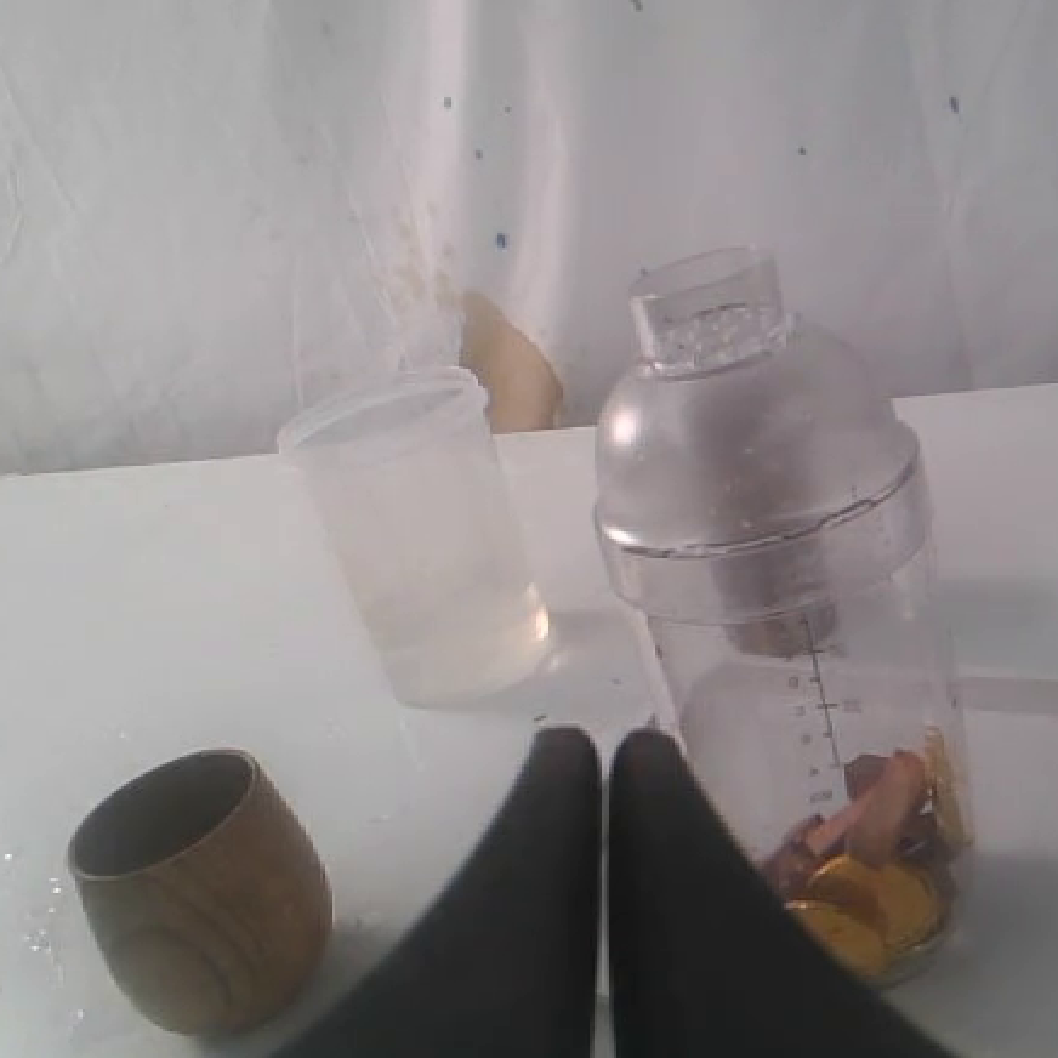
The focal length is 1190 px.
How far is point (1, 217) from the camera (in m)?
1.19
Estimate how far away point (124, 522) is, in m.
1.05
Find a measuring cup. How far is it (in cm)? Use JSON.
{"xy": [785, 632], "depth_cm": 29.9}
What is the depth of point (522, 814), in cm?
9.8
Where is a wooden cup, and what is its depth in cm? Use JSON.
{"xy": [205, 886], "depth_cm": 38.3}
